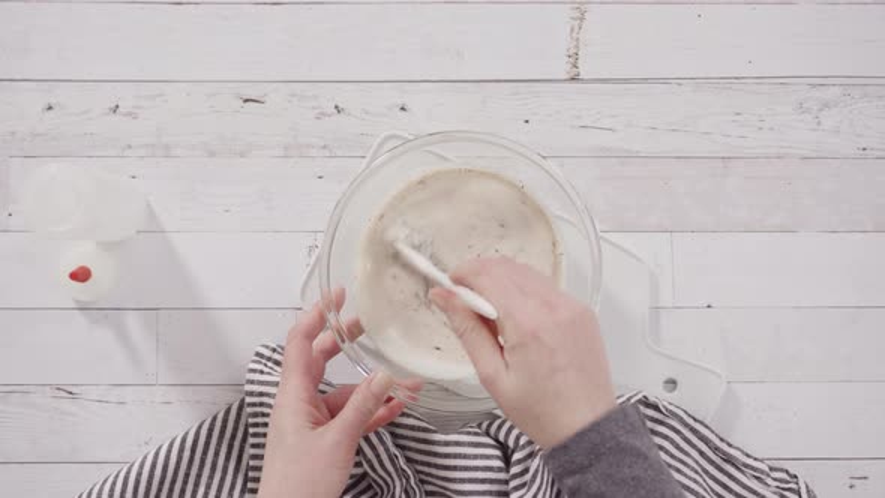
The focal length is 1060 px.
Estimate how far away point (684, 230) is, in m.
1.149
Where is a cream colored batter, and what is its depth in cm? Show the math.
Position in the image: (449, 243)
Edges: (377, 347), (506, 179)
Size in pixels = √((506 - 377)² + (347 - 179)²) = 212 px
True size ≈ 18.9 cm
Depth = focal length × true size / size in pixels = 1060 × 18.9 / 212 = 94.5 cm
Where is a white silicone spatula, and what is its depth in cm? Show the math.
Position in the image: (444, 279)
Edges: (393, 242), (497, 318)
Size in pixels = √((497 - 393)² + (318 - 242)²) = 129 px
True size ≈ 10.5 cm
Depth = focal length × true size / size in pixels = 1060 × 10.5 / 129 = 86.3 cm
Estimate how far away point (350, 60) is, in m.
1.159
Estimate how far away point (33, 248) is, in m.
1.155
